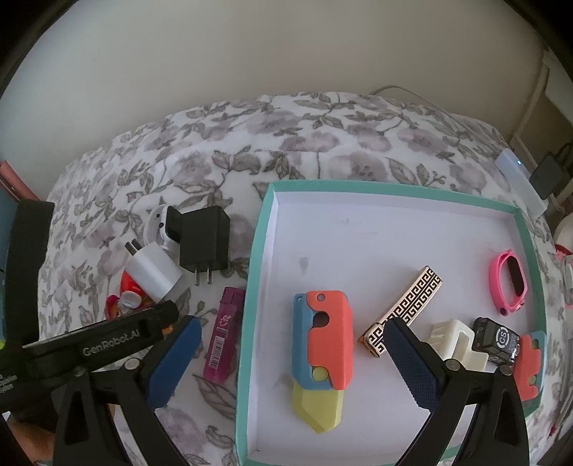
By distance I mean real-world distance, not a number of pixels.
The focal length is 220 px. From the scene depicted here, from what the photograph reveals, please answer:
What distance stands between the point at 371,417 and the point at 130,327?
174 mm

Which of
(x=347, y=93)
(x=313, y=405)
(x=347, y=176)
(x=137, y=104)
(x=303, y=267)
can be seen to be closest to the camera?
(x=313, y=405)

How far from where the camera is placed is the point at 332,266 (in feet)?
0.592

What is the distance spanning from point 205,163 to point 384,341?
0.275 metres

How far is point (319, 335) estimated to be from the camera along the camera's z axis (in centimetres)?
14.0

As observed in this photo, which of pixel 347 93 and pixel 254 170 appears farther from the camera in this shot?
pixel 347 93

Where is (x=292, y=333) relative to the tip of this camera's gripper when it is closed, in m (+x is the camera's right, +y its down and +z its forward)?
(0.000, 0.026, 0.033)

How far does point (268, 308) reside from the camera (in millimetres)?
173

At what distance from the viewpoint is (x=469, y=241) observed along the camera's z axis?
0.563 ft

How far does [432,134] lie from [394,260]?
8.96 inches

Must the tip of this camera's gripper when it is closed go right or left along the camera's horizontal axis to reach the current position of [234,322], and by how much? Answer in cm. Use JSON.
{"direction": "left", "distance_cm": 4.6}

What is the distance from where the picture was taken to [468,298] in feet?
0.494

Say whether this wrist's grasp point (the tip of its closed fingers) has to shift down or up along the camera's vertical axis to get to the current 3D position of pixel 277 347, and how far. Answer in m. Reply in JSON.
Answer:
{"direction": "down", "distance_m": 0.037}

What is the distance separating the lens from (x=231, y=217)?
0.711 feet

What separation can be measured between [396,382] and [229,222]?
0.204 meters

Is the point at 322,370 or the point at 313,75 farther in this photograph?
the point at 313,75

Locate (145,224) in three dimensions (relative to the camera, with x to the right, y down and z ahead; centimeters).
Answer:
(-17.9, -3.4, 22.9)

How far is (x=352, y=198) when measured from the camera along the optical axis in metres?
0.194

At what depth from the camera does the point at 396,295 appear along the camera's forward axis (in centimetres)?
16.3

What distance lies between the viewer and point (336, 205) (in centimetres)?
20.2

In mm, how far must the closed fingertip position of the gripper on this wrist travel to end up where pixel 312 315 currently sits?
24

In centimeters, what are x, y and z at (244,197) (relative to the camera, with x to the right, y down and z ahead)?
(-4.8, -5.8, 22.5)

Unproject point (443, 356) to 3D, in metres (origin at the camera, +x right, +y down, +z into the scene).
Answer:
(0.105, 0.071, 0.111)

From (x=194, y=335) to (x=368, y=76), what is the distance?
45.0cm

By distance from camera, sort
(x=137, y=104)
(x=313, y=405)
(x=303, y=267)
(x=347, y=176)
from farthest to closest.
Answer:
(x=137, y=104) → (x=347, y=176) → (x=303, y=267) → (x=313, y=405)

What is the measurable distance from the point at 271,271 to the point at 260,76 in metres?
0.369
